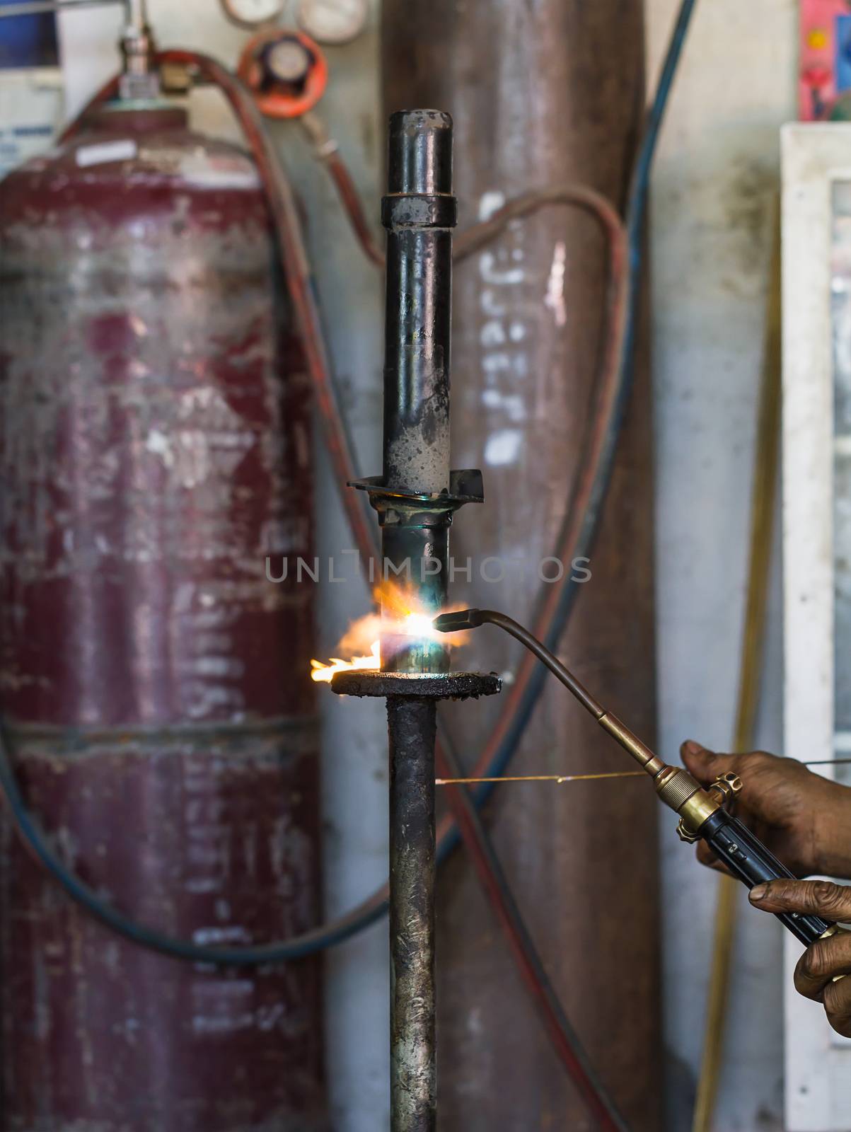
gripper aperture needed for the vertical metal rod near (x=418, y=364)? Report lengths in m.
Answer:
Approximately 0.04 m.
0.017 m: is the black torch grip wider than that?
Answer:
yes
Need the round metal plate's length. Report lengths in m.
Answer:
I make the round metal plate about 0.11 m.
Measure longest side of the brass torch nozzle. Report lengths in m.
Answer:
Probably 0.22 m.
